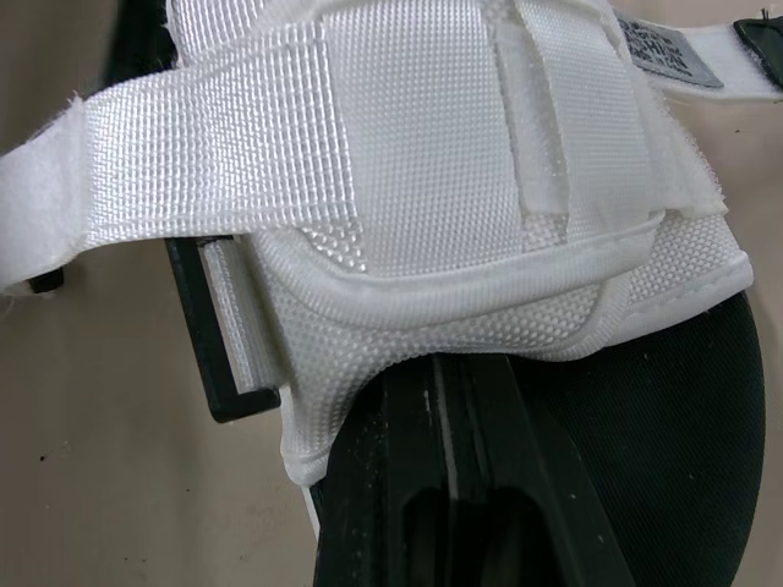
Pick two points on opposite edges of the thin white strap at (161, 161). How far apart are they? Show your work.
Physical size ≈ 2.4 cm
Edges: (145, 78), (177, 235)
Size in pixels = √((177 − 145)² + (235 − 78)²) = 160 px
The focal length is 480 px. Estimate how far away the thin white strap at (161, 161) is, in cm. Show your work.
Distance from the camera = focal length × physical size / size in pixels = 480 × 2.4 / 160 = 7.2 cm
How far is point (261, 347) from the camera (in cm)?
6.8
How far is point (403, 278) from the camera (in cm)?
6.4
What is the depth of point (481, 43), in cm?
6.5
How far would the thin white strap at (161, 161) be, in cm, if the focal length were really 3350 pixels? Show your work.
Distance from the camera = focal length × physical size / size in pixels = 3350 × 2.4 / 160 = 50.2 cm
